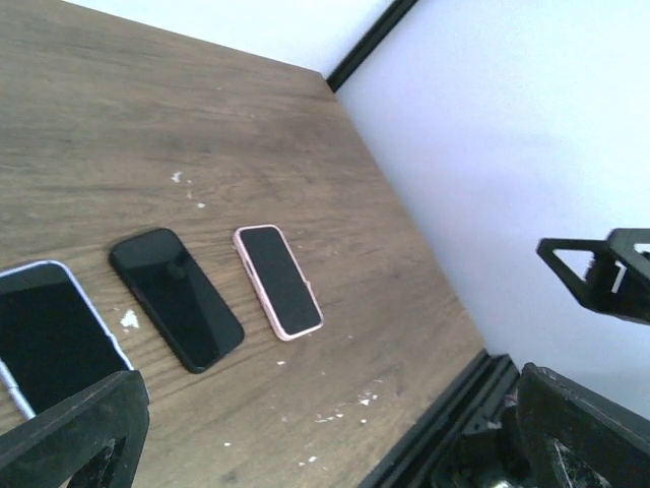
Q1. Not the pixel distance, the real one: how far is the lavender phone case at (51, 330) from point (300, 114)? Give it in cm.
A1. 58.3 centimeters.

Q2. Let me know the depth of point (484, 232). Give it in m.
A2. 0.806 meters.

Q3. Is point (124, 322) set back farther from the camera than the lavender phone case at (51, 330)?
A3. Yes.

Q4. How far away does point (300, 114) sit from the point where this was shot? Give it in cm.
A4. 76.9 centimeters.

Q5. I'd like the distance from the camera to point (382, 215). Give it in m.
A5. 0.776 meters.

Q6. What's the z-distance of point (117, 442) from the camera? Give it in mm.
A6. 82 millimeters.

